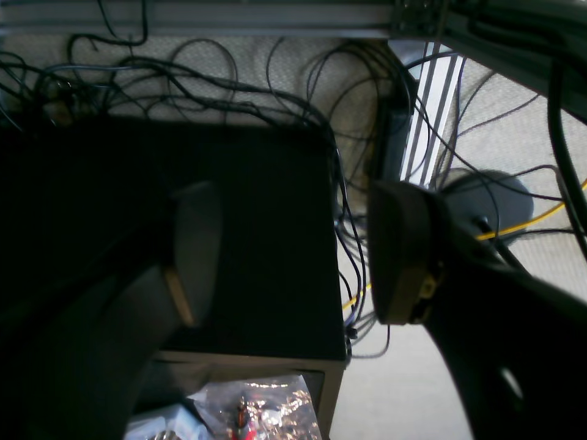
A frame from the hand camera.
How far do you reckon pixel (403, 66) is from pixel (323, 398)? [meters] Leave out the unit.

0.495

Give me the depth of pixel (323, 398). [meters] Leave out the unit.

0.264

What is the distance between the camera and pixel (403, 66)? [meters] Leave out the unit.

0.528

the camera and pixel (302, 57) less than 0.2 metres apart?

No

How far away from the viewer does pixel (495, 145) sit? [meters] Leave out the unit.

0.624

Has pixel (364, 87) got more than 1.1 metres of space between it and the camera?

No

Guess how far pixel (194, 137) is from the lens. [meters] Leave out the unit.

0.577

